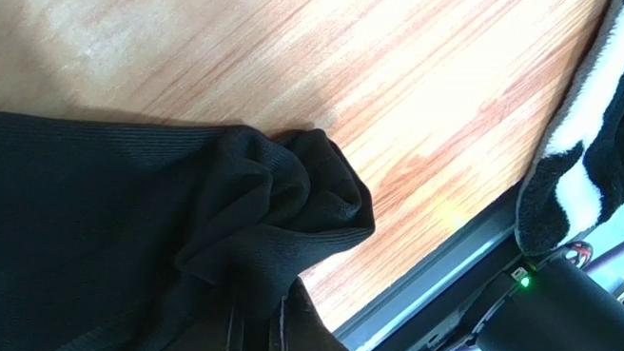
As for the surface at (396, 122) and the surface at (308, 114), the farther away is the surface at (396, 122).
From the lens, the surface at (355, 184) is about 14.2 cm away.
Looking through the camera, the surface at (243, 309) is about 11.3 cm away.
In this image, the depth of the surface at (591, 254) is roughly 37.9 cm.
